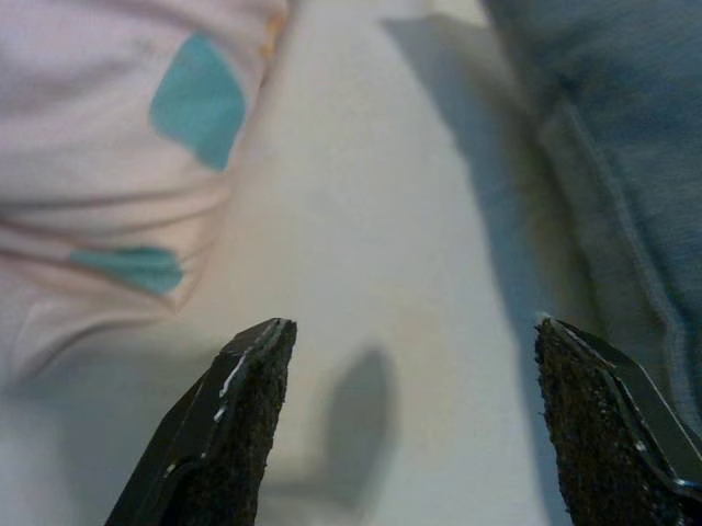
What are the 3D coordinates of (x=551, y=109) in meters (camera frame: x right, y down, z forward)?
(0.084, -0.068, 0.191)

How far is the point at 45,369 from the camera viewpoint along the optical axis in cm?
17.7

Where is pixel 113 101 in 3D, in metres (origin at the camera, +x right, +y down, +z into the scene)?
(-0.085, -0.058, 0.156)

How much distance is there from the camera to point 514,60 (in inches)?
8.05

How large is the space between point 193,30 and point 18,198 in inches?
3.56

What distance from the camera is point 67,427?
16.9 centimetres

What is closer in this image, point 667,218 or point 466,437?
point 667,218

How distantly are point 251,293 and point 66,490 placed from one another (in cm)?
9.7

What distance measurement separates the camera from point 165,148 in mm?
167

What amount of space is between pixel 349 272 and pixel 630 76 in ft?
0.432

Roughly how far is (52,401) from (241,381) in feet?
0.455

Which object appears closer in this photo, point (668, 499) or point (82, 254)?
point (668, 499)

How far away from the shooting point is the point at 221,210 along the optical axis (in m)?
0.199

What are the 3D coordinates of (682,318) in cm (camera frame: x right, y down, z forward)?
(10.0, 1.6, 13.7)

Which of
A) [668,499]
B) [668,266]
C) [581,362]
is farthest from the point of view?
[668,266]

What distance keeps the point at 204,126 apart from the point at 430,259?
113mm

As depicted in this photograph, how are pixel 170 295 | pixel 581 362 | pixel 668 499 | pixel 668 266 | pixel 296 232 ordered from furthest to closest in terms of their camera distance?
pixel 296 232, pixel 170 295, pixel 668 266, pixel 581 362, pixel 668 499

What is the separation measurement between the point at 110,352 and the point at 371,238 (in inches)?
4.78

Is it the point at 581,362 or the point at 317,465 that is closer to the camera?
the point at 581,362

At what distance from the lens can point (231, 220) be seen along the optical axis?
211mm

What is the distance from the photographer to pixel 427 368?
18.4cm

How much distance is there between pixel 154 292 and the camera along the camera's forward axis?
0.184 m

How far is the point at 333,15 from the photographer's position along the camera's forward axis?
28.0 cm
